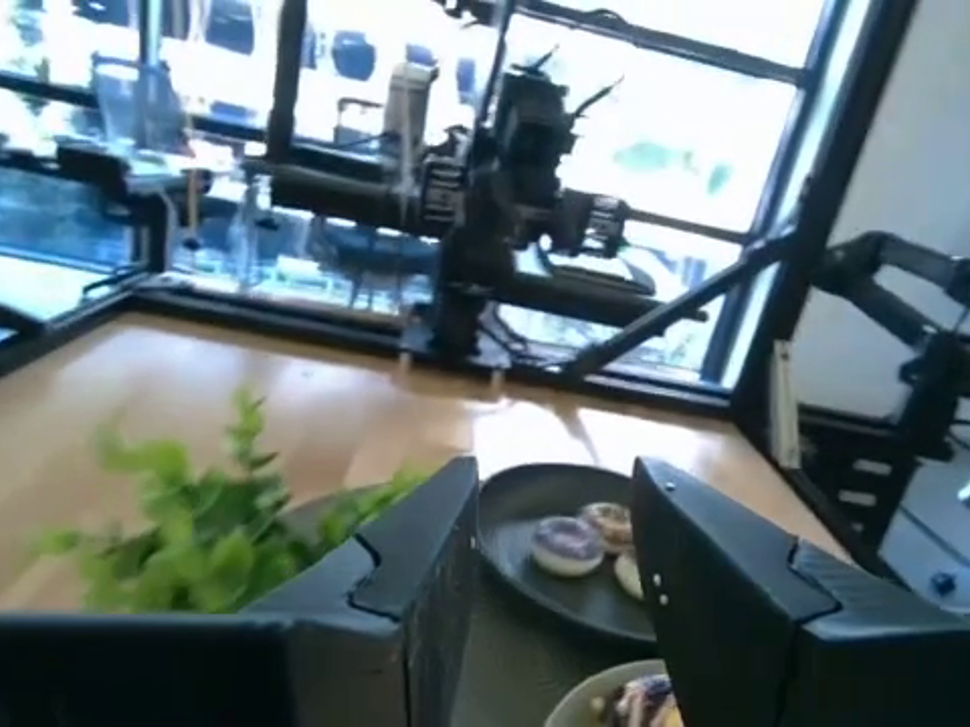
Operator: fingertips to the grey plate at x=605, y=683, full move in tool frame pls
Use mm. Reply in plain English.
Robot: 41mm to the right, 201mm down and 154mm forward to reach the grey plate at x=605, y=683.
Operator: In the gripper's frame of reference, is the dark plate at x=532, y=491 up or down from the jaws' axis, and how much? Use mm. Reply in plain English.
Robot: In the tool frame, the vertical correction needed to align with the dark plate at x=532, y=491 is 202mm down.
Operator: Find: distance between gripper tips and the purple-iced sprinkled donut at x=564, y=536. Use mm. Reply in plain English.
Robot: The gap is 348mm.
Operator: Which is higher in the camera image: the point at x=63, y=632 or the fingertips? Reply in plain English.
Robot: The fingertips are higher in the camera image.
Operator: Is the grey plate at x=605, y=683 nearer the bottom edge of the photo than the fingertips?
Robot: Yes.
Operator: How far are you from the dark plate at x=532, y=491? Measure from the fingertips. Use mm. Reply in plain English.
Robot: About 398mm from the dark plate at x=532, y=491.
